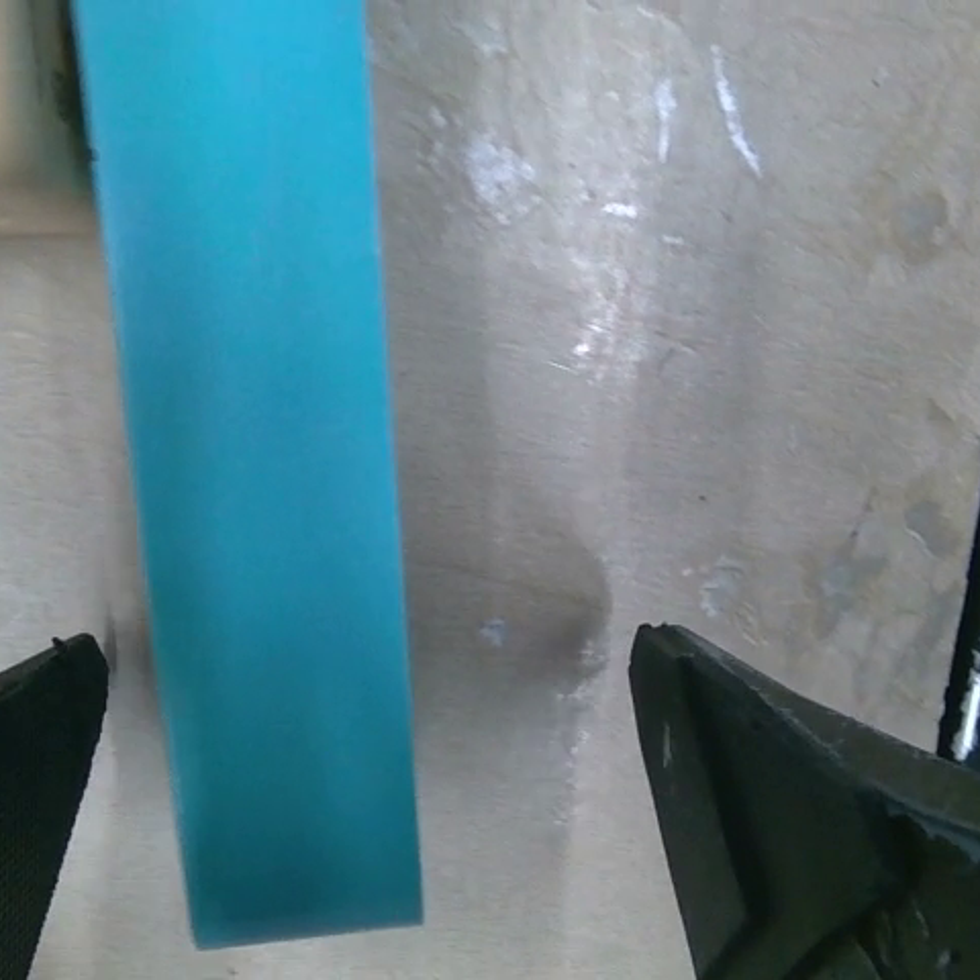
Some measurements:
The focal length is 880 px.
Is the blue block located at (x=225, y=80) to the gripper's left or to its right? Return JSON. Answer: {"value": "left"}
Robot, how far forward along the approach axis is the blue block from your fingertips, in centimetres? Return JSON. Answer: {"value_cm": 1.5}
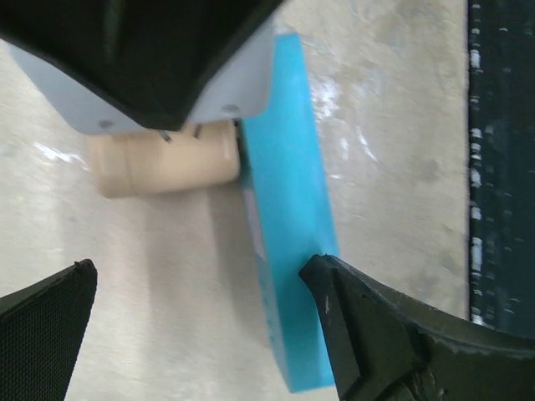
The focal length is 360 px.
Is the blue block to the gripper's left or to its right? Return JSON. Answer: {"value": "right"}
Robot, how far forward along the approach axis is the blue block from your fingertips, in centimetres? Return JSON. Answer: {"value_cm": 2.1}
